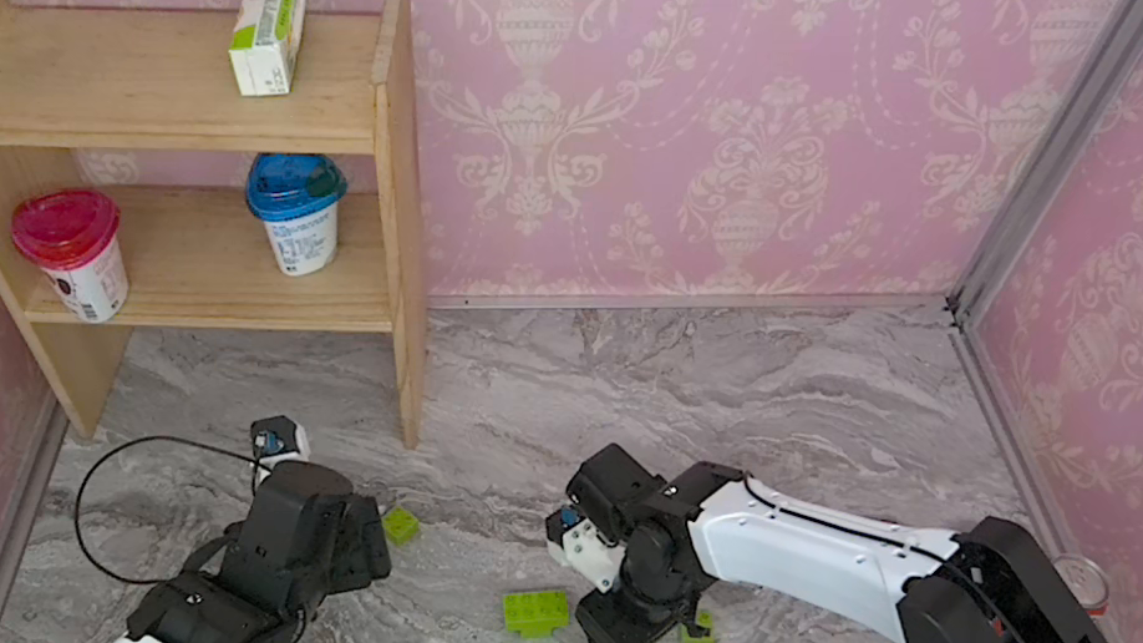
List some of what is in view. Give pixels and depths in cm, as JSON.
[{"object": "pink lid cup", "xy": [94, 285], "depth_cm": 87.0}, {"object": "blue lid cup", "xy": [298, 211], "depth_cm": 88.1}, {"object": "wooden shelf unit", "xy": [107, 206], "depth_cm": 87.5}]
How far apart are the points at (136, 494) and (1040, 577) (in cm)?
87.9
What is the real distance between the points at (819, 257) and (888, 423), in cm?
24.3
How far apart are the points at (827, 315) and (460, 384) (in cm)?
49.7
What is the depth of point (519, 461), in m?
1.074
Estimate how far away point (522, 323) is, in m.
1.215
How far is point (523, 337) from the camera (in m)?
1.199
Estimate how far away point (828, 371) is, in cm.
116.4
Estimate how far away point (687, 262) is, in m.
1.215
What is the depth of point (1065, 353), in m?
1.076
